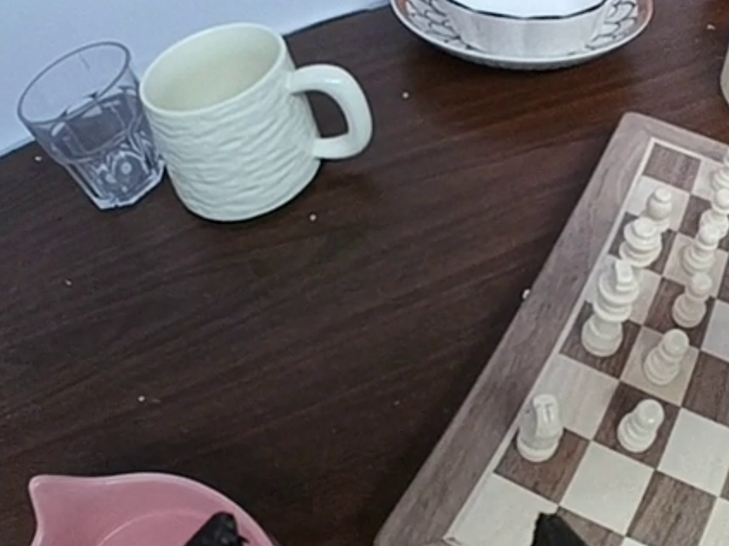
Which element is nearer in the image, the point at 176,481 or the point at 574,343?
the point at 176,481

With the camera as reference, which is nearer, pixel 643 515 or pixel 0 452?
pixel 643 515

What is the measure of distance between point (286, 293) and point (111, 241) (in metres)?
0.138

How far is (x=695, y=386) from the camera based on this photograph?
22.1cm

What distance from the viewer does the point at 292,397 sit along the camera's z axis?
0.280 m

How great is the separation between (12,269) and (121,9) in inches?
9.15

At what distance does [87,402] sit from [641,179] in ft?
1.085

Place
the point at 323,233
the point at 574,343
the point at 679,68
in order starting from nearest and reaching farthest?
the point at 574,343 → the point at 323,233 → the point at 679,68

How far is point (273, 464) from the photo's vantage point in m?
0.261

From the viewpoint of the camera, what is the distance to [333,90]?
1.007ft

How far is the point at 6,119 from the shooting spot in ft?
1.485

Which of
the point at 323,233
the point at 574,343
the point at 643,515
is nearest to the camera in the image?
the point at 643,515

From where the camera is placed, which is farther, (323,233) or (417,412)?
(323,233)

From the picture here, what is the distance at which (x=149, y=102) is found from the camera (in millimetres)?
308

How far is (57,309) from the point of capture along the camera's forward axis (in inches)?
13.20

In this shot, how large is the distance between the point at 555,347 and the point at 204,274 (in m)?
0.201

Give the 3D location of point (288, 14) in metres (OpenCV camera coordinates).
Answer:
(-0.070, -0.232, 0.485)

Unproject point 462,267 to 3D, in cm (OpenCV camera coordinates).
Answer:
(5.2, -0.3, 30.7)

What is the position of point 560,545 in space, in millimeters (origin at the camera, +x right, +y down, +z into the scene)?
(30, 43, 80)

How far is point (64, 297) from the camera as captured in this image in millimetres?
341

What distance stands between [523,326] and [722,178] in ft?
0.477

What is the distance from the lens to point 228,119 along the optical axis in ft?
0.960

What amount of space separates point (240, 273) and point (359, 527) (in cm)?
16.0
